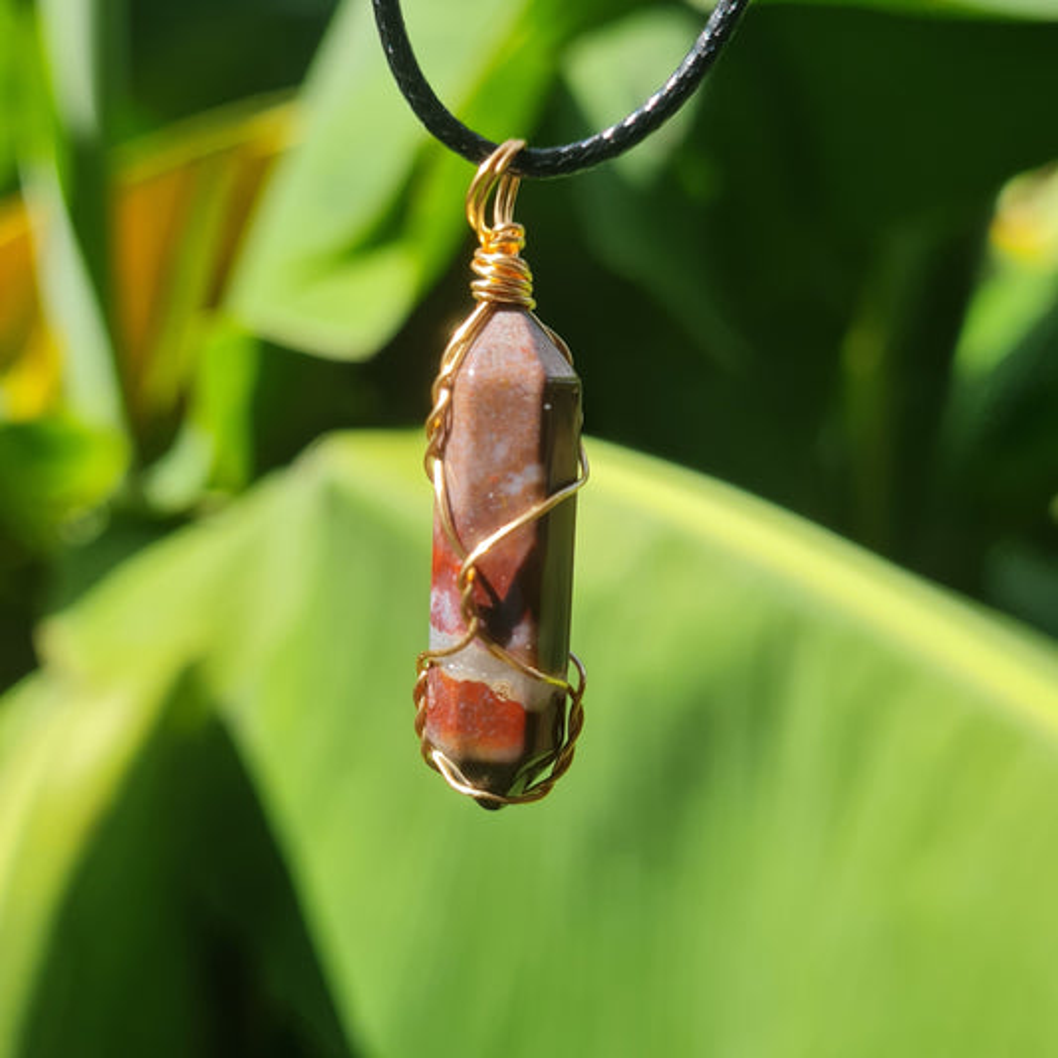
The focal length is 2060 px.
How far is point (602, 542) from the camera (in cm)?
18.2
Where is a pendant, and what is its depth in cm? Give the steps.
Position in the image: (499, 529)
Edge pixels: (499, 802), (511, 141)
Size in the image = √((511 - 499)² + (802 - 141)²) = 661 px
True size ≈ 4.5 cm
Distance from the camera = focal length × true size / size in the image = 2060 × 4.5 / 661 = 14.0 cm
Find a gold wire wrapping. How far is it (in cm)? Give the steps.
Position in the image: (491, 294)
Edge pixels: (491, 157), (497, 800)
Size in the image = √((497 - 491)² + (800 - 157)²) = 643 px
True size ≈ 4.3 cm
Distance from the camera = focal length × true size / size in the image = 2060 × 4.3 / 643 = 13.8 cm
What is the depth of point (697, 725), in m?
0.17
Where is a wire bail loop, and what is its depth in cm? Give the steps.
Position in the image: (501, 233)
Edge pixels: (497, 147), (503, 304)
Size in the image = √((503 - 497)² + (304 - 147)²) = 157 px
True size ≈ 1.1 cm
Distance from the camera = focal length × true size / size in the image = 2060 × 1.1 / 157 = 14.4 cm
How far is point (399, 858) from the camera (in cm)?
18.3
